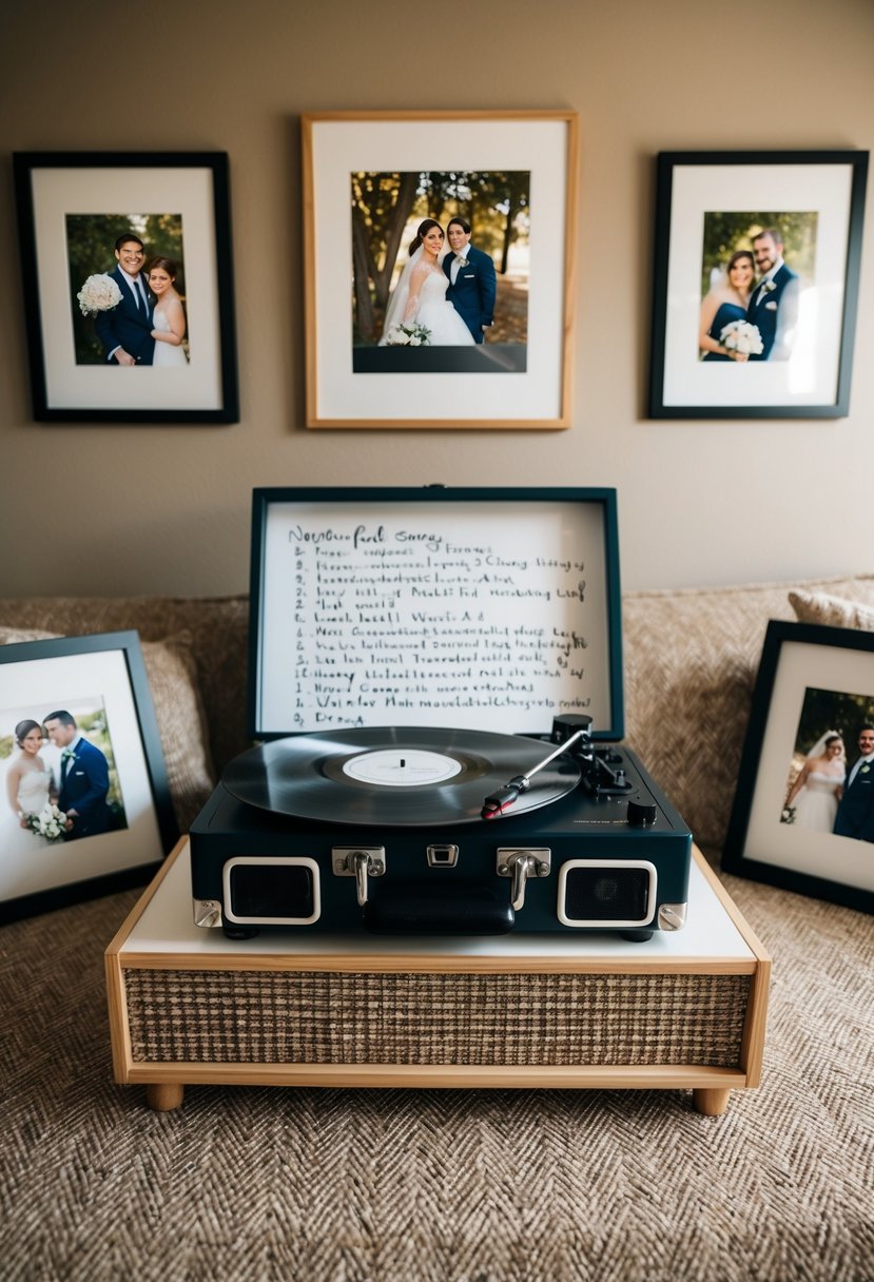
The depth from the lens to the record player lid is 111.9 cm.
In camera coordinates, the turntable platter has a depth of 85.1 cm.
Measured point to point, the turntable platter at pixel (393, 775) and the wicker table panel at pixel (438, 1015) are 18.0 cm apart.
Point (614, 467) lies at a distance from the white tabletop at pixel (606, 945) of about 63.3 cm.
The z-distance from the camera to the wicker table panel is 77.0 cm.
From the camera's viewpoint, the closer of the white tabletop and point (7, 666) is the white tabletop.
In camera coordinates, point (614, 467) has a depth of 125.4 cm.
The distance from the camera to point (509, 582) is 112.1 cm.
